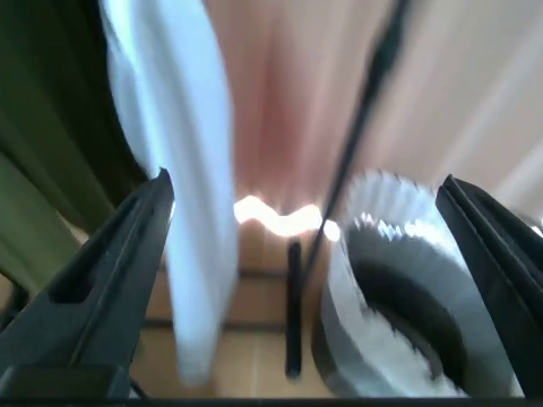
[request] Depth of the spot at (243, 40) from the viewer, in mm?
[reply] 711
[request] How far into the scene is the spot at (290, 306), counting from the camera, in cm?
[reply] 96.2
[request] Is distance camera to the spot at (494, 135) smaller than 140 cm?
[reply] yes
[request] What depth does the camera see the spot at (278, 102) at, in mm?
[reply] 852
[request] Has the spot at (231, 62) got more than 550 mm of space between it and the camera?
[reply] yes
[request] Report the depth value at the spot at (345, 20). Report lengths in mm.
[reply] 686
